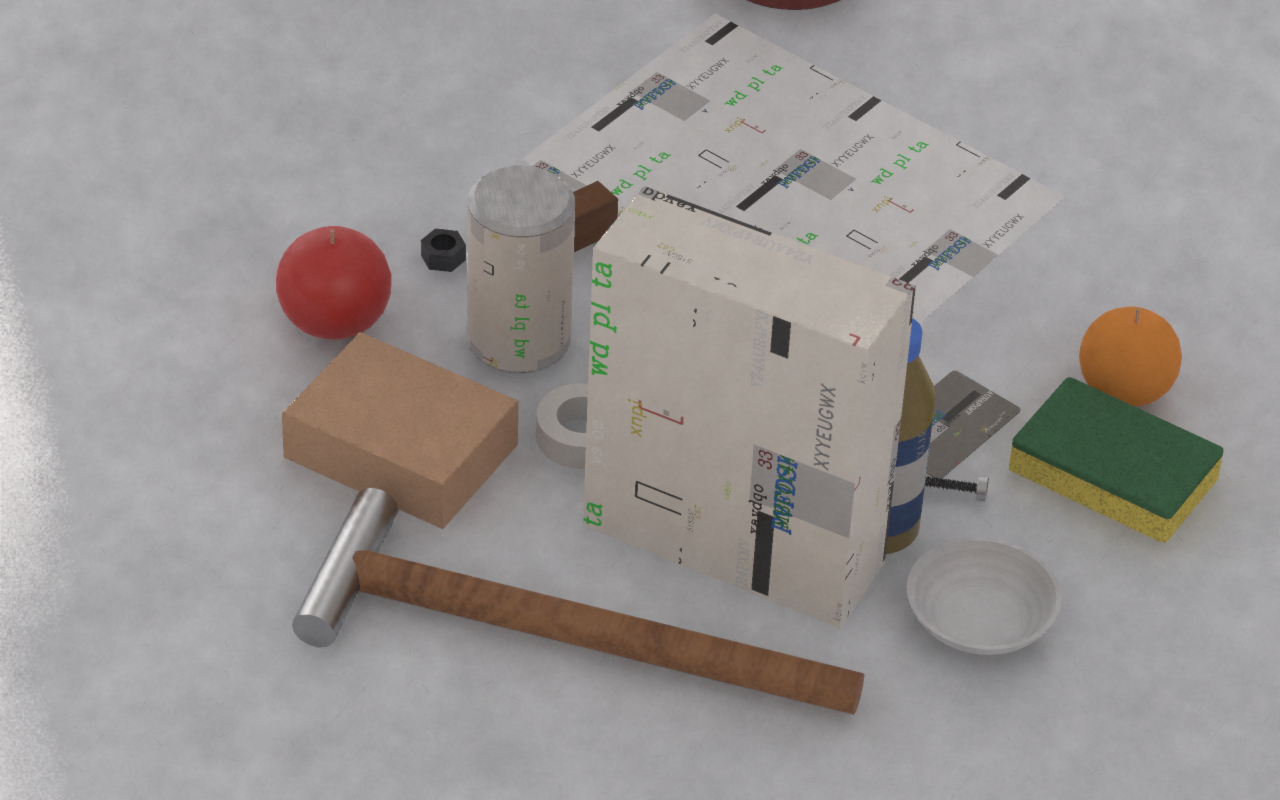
Prompt: Report the depth value at the bolt at <960, 485>. Measure in feet. Answer in JSON.
Response: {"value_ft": 7.9}

Prompt: Identify whichever of the spot at pixel <108, 27> and the box at <744, 403> lies farther from the camera. Answer in JSON.
Response: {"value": "spot at pixel <108, 27>"}

Prompt: I need the actual distance from the bolt at <960, 485> to the card at <963, 421>, not the on-screen one. Measure in feet. Answer in JSON.
Response: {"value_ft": 0.2}

Prompt: Distance of the spot at pixel <945, 430> from the lens, in feet? Answer in JSON.
Response: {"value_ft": 8.1}

Prompt: Next, the distance between the spot at pixel <1221, 521> and the box at <744, 403>. Measure in feet. Answer in JSON.
Response: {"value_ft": 1.1}

Prompt: Distance from camera to the card at <963, 421>: does it exceed 17 feet? Answer in JSON.
Response: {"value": false}

Prompt: How far away does the spot at pixel <1221, 521> sit from the point where this was shot, in feet? Answer in JSON.
Response: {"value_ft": 7.9}

Prompt: Along the viewing direction, how far away is the spot at pixel <1150, 530>, in feet? Answer in JSON.
Response: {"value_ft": 7.8}

